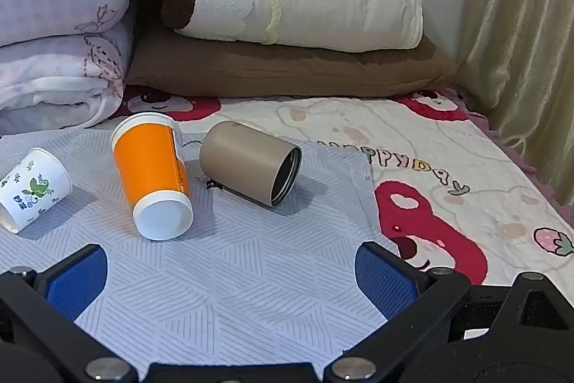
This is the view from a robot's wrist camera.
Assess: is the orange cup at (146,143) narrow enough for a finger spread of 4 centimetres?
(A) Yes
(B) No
(B)

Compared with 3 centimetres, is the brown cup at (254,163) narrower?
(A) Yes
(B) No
(B)

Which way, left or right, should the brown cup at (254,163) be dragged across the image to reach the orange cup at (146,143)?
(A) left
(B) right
(A)

